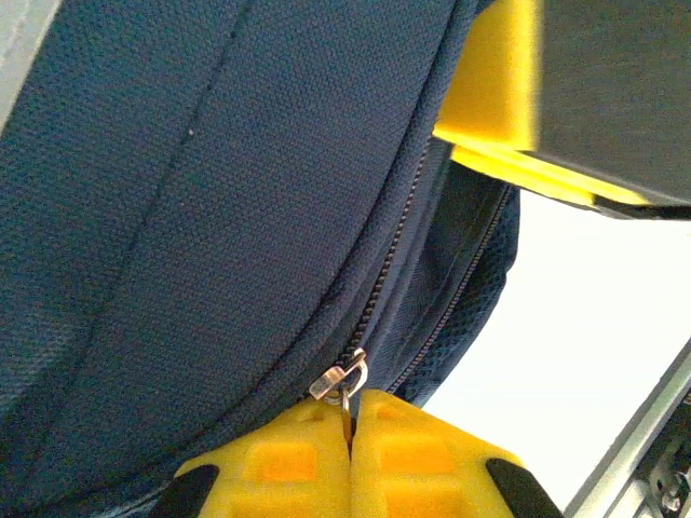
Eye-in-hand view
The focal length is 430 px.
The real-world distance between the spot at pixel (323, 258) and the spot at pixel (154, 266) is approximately 2.9 centimetres.
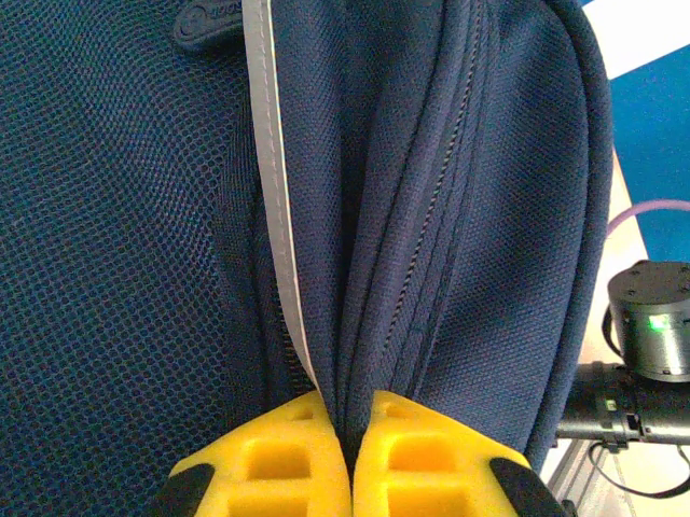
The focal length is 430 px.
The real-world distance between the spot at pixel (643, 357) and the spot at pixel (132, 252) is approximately 30.7 centimetres.
